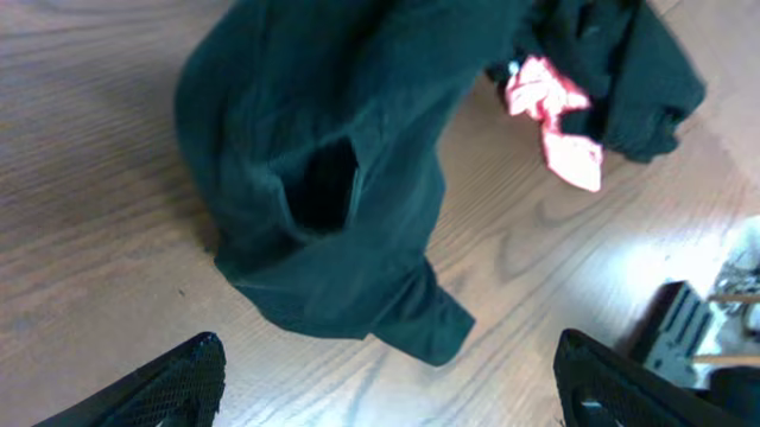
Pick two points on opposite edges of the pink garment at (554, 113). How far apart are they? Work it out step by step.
Real span ≈ 18.6 cm
Edge pixels: (521, 67), (600, 177)
Span in the image = √((600 − 521)² + (177 − 67)²) = 135 px
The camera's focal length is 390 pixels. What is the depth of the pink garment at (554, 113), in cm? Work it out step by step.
Depth = focal length × real span / span in the image = 390 × 18.6 / 135 = 53.7 cm
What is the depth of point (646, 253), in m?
0.527
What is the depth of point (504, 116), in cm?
50.3
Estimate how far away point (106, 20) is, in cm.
34.7
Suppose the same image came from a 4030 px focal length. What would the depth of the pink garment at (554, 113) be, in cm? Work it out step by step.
Depth = focal length × real span / span in the image = 4030 × 18.6 / 135 = 555.2 cm
